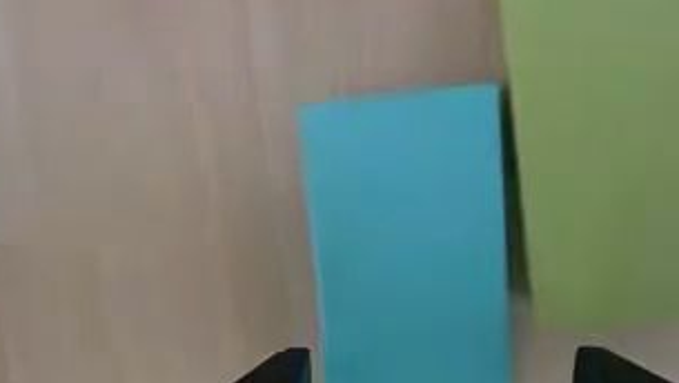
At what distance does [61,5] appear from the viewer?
131mm

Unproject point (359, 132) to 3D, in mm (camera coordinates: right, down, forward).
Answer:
(3, -8, 106)

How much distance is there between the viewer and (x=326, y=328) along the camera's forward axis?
4.33 inches

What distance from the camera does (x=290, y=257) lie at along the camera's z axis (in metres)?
0.131

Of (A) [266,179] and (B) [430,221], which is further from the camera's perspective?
(A) [266,179]

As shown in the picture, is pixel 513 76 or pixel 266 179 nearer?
pixel 513 76

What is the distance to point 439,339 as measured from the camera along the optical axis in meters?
0.108

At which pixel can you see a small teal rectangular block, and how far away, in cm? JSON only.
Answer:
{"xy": [408, 277], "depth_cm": 10.8}

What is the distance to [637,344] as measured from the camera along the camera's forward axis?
125 mm

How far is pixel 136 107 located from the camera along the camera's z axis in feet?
0.429

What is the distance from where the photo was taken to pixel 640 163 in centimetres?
10.5

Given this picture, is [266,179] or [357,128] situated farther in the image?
[266,179]

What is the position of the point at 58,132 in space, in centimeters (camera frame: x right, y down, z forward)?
(-5.0, -1.0, 13.3)

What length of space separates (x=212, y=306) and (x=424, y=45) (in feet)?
0.197

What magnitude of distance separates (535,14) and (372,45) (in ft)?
0.103

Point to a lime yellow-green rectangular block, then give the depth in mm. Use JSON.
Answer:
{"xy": [613, 105], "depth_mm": 104}

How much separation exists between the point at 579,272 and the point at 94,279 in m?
0.086

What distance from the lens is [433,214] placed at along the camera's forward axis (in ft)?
0.348

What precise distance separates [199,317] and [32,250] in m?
0.033
